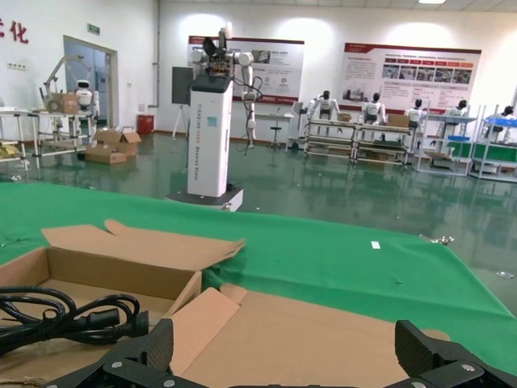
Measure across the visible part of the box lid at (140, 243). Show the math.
Real size ~ 32.1 cm
Edges: (44, 229), (230, 257)
Apparent size = sqrt((230 - 44)**2 + (257 - 229)**2) = 188 px
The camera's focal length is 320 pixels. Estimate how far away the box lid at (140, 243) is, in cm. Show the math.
Distance = focal length * real size / apparent size = 320 * 32.1 / 188 = 54.6 cm
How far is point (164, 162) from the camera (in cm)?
499.8
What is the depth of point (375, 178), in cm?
500.3
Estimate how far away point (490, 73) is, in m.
5.782
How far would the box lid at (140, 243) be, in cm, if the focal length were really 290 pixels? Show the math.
Distance = focal length * real size / apparent size = 290 * 32.1 / 188 = 49.5 cm
